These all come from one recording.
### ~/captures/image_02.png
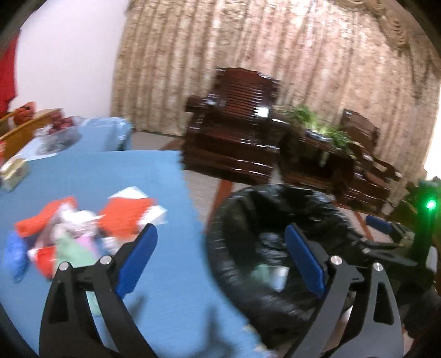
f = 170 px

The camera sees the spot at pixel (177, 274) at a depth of 0.22 m.
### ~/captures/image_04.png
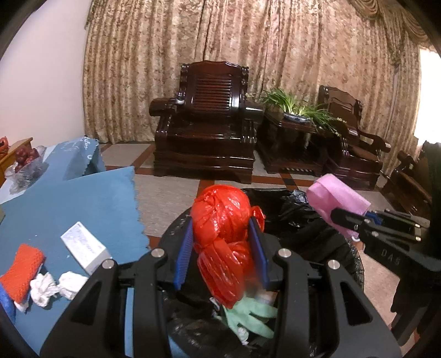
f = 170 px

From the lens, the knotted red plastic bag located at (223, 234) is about 0.11 m away.
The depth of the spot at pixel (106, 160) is 1.58 m.
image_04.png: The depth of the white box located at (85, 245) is 0.20 m.
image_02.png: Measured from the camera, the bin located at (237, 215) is 0.35 m away.
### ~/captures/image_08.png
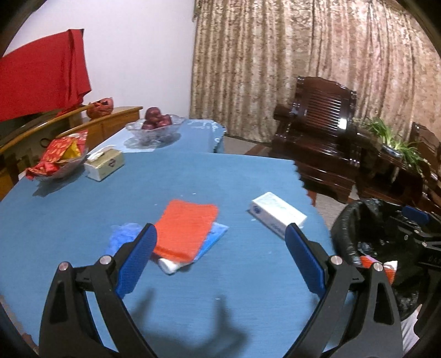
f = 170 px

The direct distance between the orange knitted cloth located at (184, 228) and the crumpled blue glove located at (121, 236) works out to 0.11 m.
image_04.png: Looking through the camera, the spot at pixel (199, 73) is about 1.52 m away.
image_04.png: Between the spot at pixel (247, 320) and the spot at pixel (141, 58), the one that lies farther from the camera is the spot at pixel (141, 58).
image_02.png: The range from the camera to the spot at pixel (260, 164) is 1.33 m.
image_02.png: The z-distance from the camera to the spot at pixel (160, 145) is 1.85 m.
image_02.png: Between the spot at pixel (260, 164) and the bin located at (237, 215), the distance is 1.04 m.
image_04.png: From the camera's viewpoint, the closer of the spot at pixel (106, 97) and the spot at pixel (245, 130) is the spot at pixel (245, 130).
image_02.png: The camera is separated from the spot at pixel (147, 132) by 2.20 m.
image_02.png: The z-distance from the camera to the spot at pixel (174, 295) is 0.19 m.
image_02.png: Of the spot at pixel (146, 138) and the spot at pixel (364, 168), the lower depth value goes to the spot at pixel (364, 168).
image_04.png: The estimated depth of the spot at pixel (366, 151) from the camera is 1.36 m.
